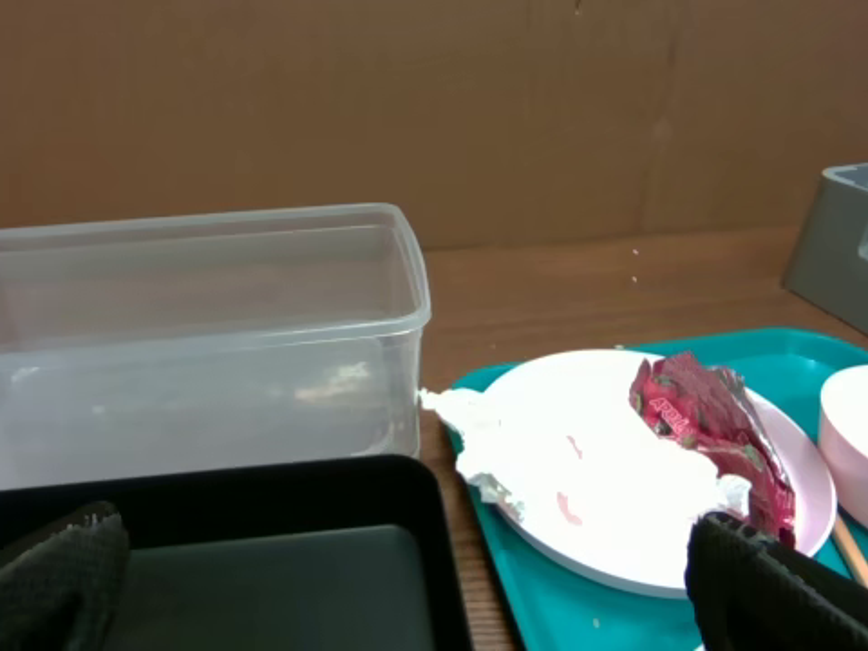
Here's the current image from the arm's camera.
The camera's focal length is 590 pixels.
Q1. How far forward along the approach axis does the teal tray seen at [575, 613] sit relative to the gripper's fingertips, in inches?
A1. 4.2 in

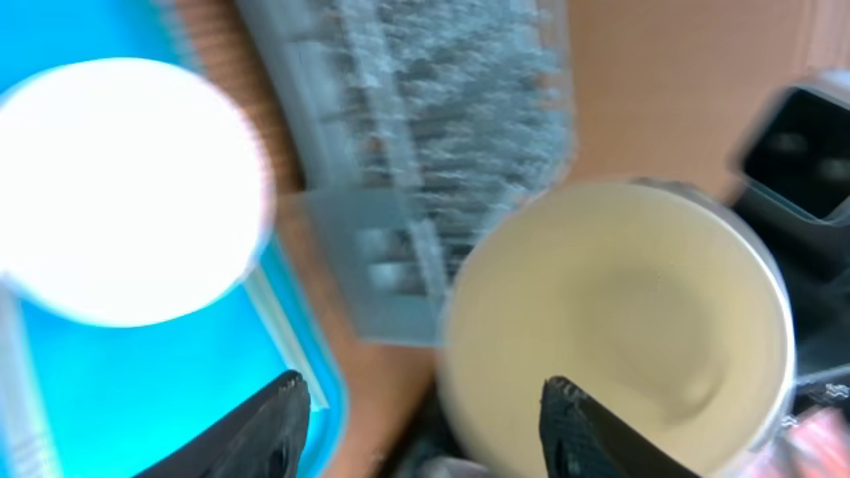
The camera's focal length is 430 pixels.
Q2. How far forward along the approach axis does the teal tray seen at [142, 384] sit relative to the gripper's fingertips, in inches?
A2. 4.3 in

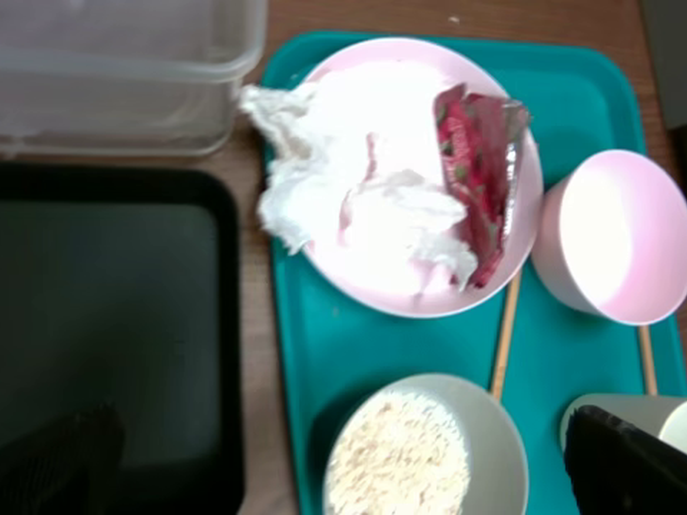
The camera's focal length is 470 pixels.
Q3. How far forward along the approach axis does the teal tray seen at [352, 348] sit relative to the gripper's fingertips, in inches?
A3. 6.7 in

